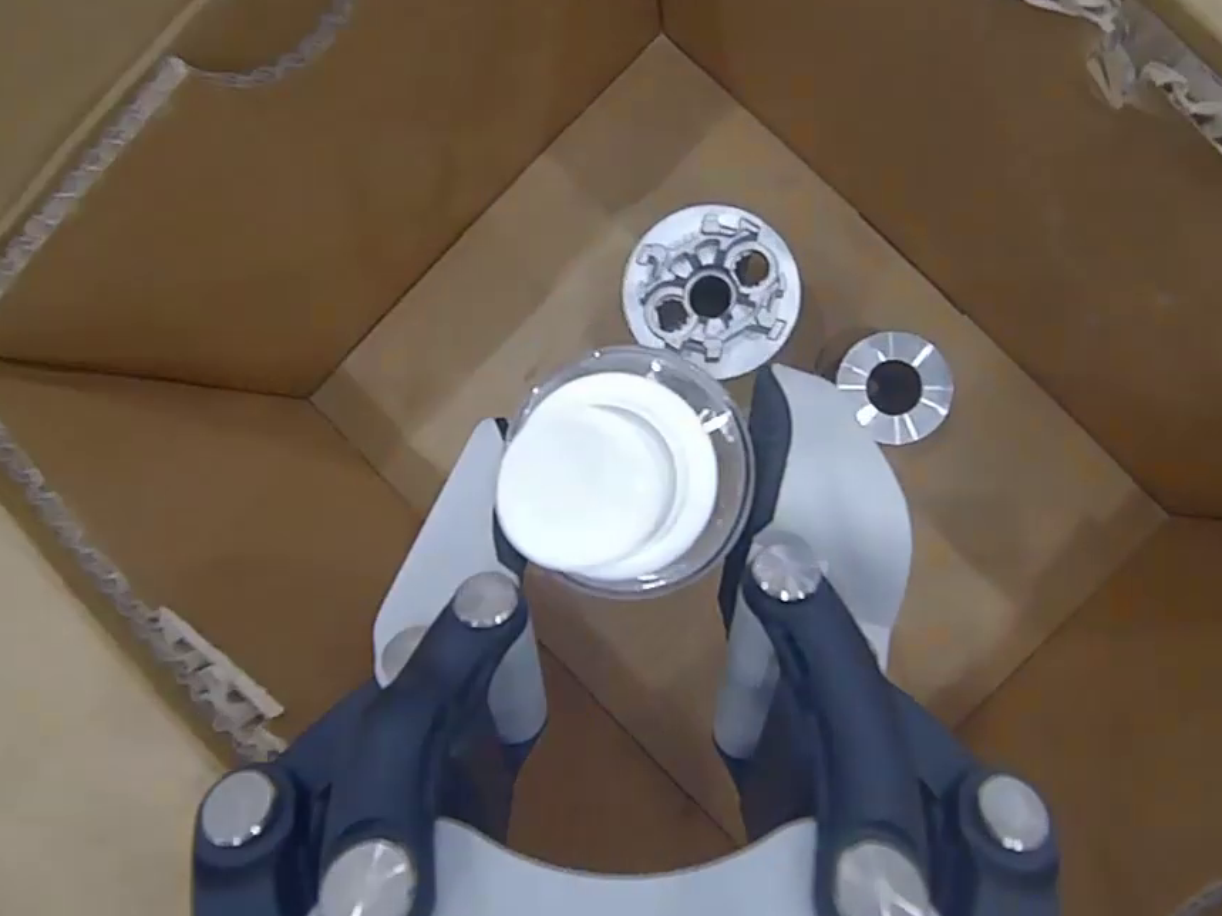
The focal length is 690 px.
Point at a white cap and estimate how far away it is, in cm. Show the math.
Pixel: (603, 490)
Edge pixels: (504, 454), (714, 496)
Span in the image = √((714 - 504)² + (496 - 454)²) = 214 px
Physical span ≈ 3.0 cm
Depth = focal length · physical span / span in the image = 690 · 3.0 / 214 = 9.7 cm
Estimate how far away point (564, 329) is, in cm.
29.3
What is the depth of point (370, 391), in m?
0.30
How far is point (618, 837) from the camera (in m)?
0.22
